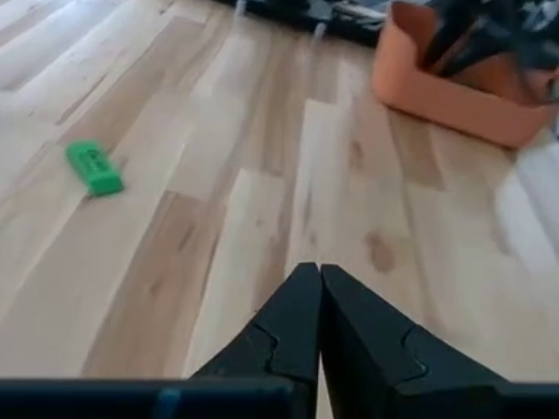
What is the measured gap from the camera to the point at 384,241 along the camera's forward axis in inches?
13.08

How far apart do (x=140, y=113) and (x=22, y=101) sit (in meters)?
0.084

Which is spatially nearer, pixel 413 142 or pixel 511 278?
pixel 511 278

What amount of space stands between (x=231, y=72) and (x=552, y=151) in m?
0.370

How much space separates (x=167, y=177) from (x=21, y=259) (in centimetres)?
10.9

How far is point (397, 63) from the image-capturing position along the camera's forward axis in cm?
47.4

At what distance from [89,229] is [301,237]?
5.13 inches

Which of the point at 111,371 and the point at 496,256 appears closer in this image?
the point at 111,371

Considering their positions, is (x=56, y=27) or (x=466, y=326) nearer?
(x=466, y=326)

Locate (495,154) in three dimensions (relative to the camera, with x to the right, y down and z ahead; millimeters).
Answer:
(224, -58, 486)

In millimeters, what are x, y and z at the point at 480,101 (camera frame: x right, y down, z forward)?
(203, -109, 472)

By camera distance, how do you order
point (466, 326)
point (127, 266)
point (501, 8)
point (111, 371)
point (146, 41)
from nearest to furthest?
point (111, 371) < point (127, 266) < point (466, 326) < point (501, 8) < point (146, 41)

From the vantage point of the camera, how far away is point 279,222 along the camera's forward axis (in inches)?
12.58

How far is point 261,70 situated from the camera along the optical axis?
1.610 ft

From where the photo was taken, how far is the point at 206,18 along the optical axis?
559 millimetres

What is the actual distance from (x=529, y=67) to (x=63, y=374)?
0.499 metres

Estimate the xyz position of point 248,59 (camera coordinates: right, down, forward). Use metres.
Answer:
(-0.033, -0.161, 0.504)

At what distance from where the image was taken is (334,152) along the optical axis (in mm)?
407

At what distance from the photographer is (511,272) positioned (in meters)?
0.344

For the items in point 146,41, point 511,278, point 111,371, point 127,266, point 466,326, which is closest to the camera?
point 111,371

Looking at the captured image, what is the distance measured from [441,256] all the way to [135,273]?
0.210 meters

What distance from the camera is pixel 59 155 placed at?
312mm

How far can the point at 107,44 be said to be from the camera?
0.447 metres
